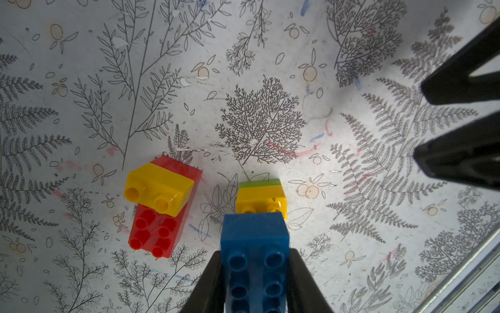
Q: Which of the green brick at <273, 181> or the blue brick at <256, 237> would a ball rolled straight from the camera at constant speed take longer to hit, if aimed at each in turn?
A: the green brick
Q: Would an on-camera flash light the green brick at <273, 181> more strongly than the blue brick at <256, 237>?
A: no
